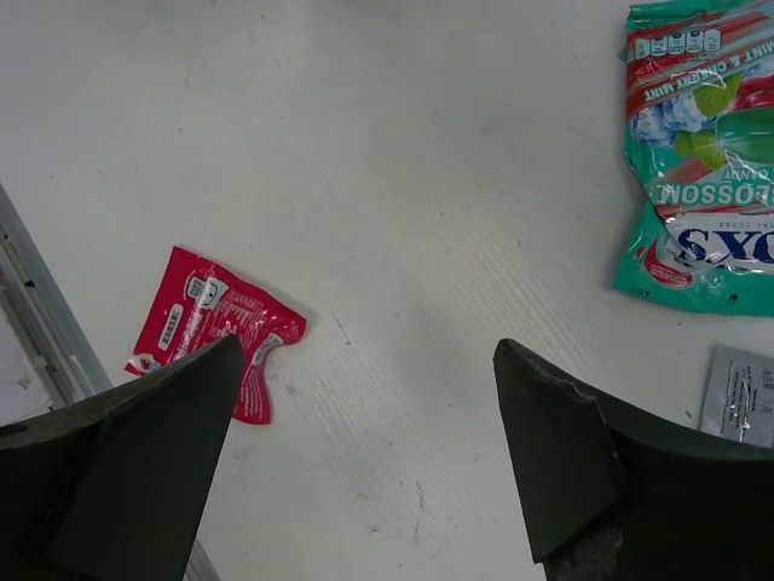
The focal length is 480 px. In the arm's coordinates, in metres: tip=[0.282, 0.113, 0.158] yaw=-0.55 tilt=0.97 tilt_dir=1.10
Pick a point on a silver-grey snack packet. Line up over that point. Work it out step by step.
Silver-grey snack packet: pixel (738, 412)
Spot straight below the gripper: (406, 343)
Offset right in the picture ≈ 0.185 m
Offset up in the picture ≈ -0.037 m
Picture right, in the arm's axes = (cos(yaw), sin(yaw)) = (cos(-0.55), sin(-0.55)) = (0.853, -0.523)
Picture up, in the arm's axes = (-sin(yaw), cos(yaw)) = (0.523, 0.853)
Move = offset right × picture right + offset up × picture up = 0.185 × (0.853, -0.523) + (-0.037) × (0.523, 0.853) = (0.138, -0.128) m
Target = tip + move = (0.282, 0.113) + (0.138, -0.128) = (0.420, -0.015) m
Length of the move = √(0.138² + (-0.128)²) = 0.188 m
Lined up before moving (within 0.02 m)? 0.188 ≥ 0.02, so no
